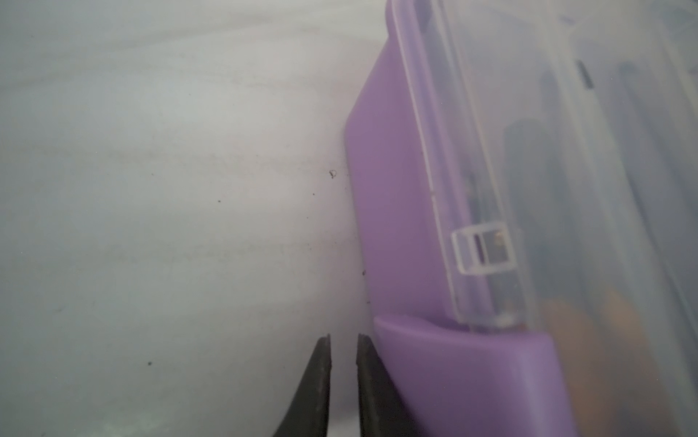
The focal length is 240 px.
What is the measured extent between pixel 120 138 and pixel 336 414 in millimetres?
146

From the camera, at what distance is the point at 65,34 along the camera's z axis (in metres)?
0.105

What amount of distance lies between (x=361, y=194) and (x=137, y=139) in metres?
0.102

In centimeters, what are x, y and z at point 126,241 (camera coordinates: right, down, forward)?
(-8.7, 1.1, 9.6)

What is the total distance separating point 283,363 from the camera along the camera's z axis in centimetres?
10.7

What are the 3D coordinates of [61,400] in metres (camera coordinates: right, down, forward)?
(-0.095, 0.059, 0.082)

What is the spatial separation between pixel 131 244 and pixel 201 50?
94 millimetres

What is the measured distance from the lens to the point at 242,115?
12.3cm

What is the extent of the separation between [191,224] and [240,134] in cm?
4.6

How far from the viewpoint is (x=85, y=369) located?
0.085 meters

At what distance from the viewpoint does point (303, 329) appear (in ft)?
0.369

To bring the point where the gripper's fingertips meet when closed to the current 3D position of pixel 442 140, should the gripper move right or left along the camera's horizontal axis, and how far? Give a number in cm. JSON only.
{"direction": "right", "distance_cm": 2.9}

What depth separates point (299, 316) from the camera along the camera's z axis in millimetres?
113

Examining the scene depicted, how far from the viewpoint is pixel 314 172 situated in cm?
13.0

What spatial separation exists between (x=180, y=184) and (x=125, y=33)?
0.073 metres

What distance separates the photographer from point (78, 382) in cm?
8.4

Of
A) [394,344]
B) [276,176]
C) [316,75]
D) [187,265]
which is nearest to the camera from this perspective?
[394,344]

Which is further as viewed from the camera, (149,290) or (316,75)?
(316,75)

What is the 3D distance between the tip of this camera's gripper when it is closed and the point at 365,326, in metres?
0.030

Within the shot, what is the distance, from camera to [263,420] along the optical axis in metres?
0.100

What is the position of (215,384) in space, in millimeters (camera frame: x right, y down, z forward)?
(-52, 64, 97)

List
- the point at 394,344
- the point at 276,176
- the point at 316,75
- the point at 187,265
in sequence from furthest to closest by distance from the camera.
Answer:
1. the point at 316,75
2. the point at 276,176
3. the point at 187,265
4. the point at 394,344

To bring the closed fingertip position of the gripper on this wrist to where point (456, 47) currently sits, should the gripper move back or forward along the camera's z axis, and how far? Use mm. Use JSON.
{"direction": "back", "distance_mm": 17}

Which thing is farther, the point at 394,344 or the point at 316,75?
the point at 316,75

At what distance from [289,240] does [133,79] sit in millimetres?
98

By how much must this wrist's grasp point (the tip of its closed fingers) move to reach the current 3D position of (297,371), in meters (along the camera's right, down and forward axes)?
(-0.020, 0.015, 0.014)

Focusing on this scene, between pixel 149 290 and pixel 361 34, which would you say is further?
pixel 361 34
